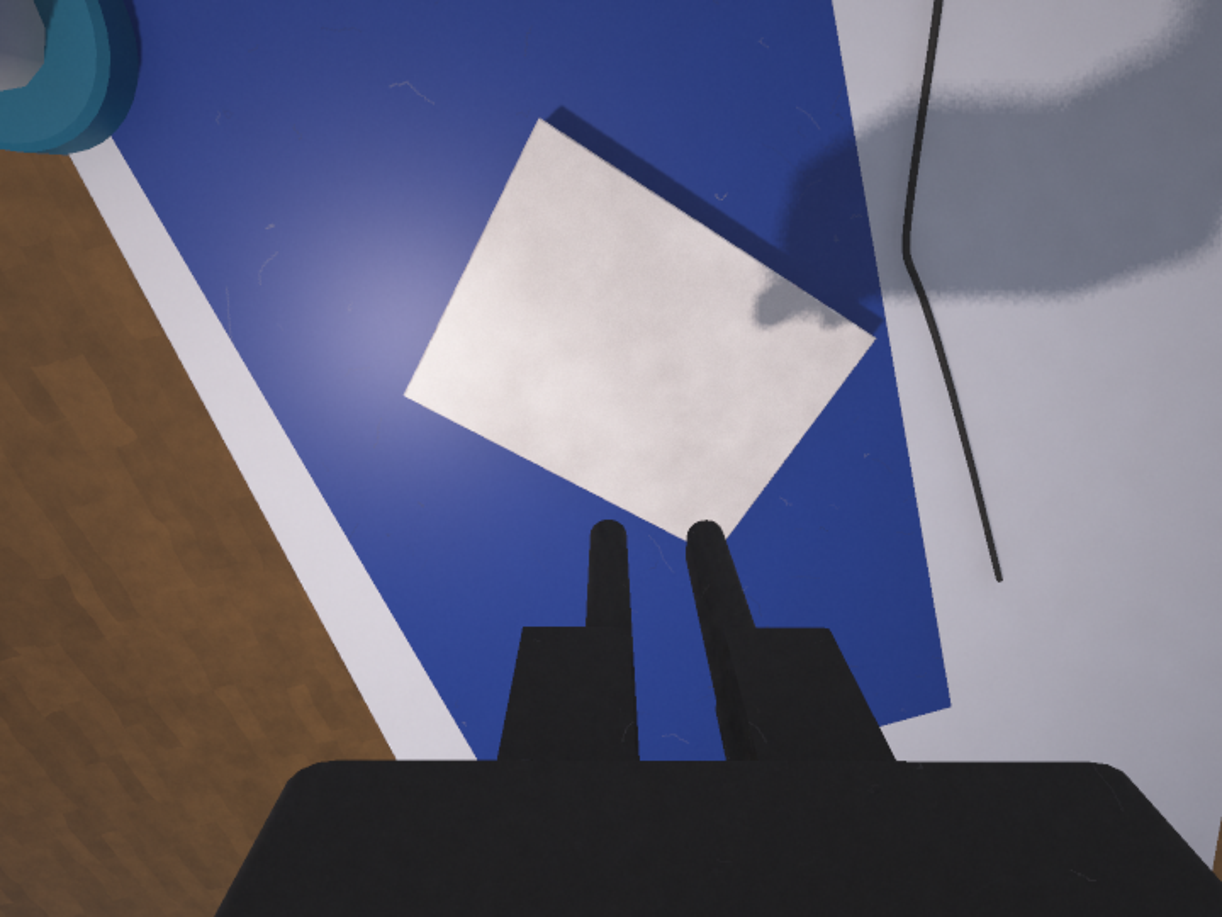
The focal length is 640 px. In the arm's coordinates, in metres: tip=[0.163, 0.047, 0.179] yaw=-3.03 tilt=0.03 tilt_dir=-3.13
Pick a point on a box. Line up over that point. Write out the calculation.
Box: pixel (630, 345)
Going straight down, the gripper lands at: (623, 380)
Offset right in the image ≈ 0.002 m
Offset up in the image ≈ 0.016 m
Image right, in the arm's axes = (cos(yaw), sin(yaw)) = (cos(-3.03), sin(-3.03)) = (-0.994, -0.111)
Image up, in the arm's axes = (-sin(yaw), cos(yaw)) = (0.111, -0.994)
Move = offset right · image right + offset up · image up = 0.002 · (-0.994, -0.111) + 0.016 · (0.111, -0.994) = (0.000, -0.016) m
Goal = tip + move = (0.163, 0.047) + (0.000, -0.016) = (0.163, 0.031) m
Distance to move = √(0.000² + (-0.016)²) = 0.016 m
Lined up before moving (within 0.02 m)? 0.016 < 0.02, so yes
